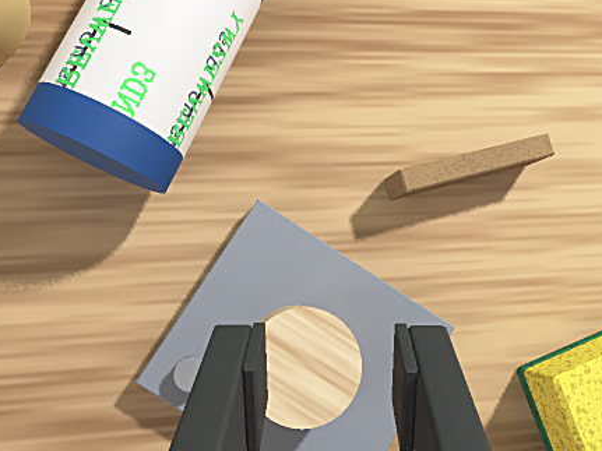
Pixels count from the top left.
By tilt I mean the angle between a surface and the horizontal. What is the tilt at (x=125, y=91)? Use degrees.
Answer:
13°
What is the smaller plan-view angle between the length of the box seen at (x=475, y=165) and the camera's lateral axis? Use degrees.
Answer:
15°
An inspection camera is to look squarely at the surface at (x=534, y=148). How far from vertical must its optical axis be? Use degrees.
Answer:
0°
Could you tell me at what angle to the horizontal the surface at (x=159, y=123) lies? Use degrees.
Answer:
44°
